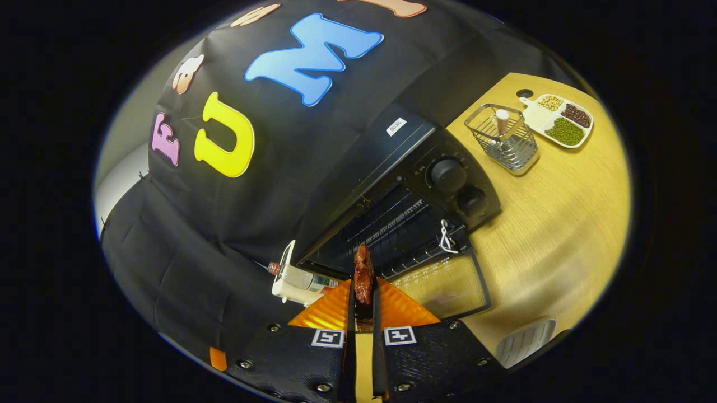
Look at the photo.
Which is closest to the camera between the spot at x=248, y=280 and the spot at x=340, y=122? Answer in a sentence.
The closer one is the spot at x=340, y=122.
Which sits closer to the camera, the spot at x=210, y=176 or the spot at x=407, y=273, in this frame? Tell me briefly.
Going with the spot at x=407, y=273.
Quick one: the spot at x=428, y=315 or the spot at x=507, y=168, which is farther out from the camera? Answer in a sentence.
The spot at x=507, y=168 is farther.
